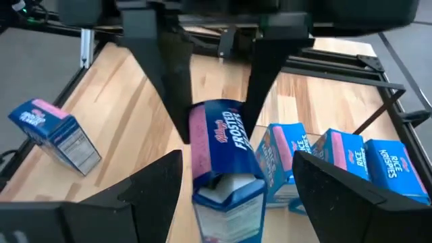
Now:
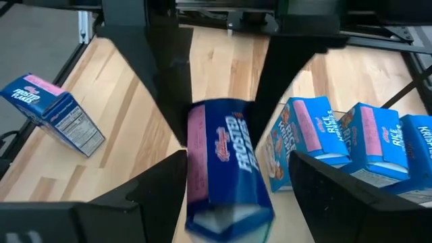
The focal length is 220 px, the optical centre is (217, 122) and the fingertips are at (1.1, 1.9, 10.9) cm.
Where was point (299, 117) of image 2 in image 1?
[277, 141]
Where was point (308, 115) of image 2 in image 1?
[285, 140]
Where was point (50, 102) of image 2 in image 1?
[55, 125]
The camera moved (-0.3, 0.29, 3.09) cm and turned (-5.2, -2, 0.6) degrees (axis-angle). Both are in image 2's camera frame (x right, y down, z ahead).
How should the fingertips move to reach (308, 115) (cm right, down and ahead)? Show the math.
Match in image 1: (285, 140)
Lens distortion: small
With the camera's turn undone = (285, 140) rotated by (5.2, 2, -0.6) degrees = (293, 119)
Parallax in x = 293 − 308 = -15 px
Pixels from centre = 293 − 217 = 76 px
Depth = (focal length × move right − pixels from centre × move ahead) ÷ parallax = (220 × (-0.3) − 76 × 3.09) ÷ (-15) = (-66 − 234.84) ÷ (-15) = -300.84 ÷ (-15) = 20.1 cm
Right of the camera = (x − centre x) × depth ÷ focal length = (308 − 217) × 20.1 ÷ 220 = 8.3 cm
Down from the camera = (y − centre y) × depth ÷ focal length = (115 − 122) × 20.1 ÷ 220 = -0.6 cm
From the fingertips = (right, down, depth) − fingertips = (8.3, -0.6, 20.1) − (1.1, 1.9, 10.9) = (7.2, -2.5, 9.2) cm
Between the fingers? no
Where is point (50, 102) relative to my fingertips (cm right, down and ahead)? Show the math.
Match in image 1: (55, 125)
Lens distortion: small
With the camera's turn undone = (55, 125) rotated by (5.2, 2, -0.6) degrees = (66, 107)
Parallax in x = 66 − 50 = 16 px
Pixels from centre = 66 − 217 = -151 px
Depth = (focal length × move right − pixels from centre × move ahead) ÷ parallax = (220 × (-0.3) − (-151) × 3.09) ÷ 16 = (-66 − (-466.59)) ÷ 16 = 400.59 ÷ 16 = 25.0 cm
Right of the camera ≈ -19.2 cm
Down from the camera ≈ -2.3 cm
From the fingertips = (right, down, depth) − fingertips = (-19.2, -2.3, 25.0) − (1.1, 1.9, 10.9) = (-20.3, -4.2, 14.1) cm
Between the fingers? no
